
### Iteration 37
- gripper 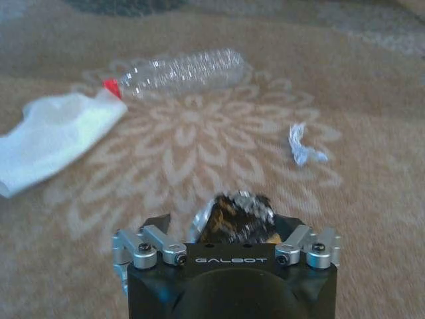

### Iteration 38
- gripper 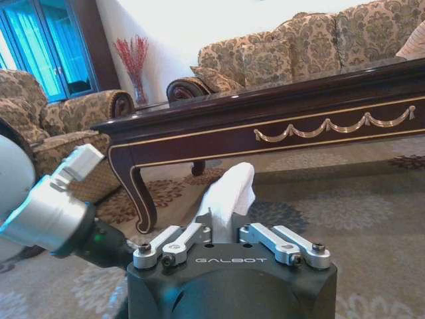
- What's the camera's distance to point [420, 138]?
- around 154.5 cm
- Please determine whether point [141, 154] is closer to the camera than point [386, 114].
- no
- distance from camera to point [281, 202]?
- around 117.2 cm
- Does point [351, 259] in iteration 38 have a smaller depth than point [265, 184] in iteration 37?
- no
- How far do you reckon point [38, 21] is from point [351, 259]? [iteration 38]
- around 359.5 cm
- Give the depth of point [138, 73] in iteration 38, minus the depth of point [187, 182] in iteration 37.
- 266.8 cm
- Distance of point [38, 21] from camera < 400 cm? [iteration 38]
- yes
